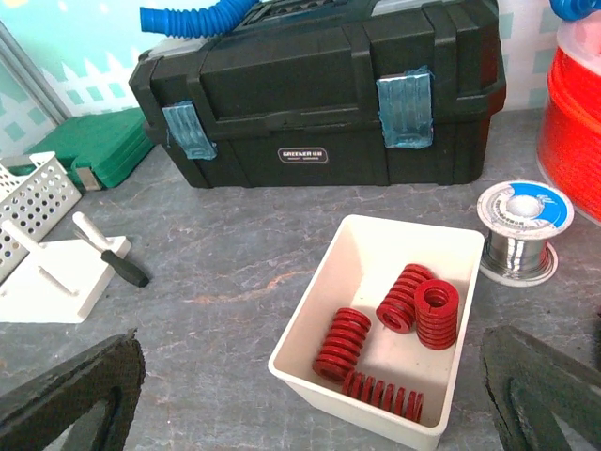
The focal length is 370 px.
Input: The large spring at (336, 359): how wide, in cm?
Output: 2.7
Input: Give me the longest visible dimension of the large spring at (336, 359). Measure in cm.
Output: 5.6
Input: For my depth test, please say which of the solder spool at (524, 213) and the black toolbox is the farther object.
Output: black toolbox
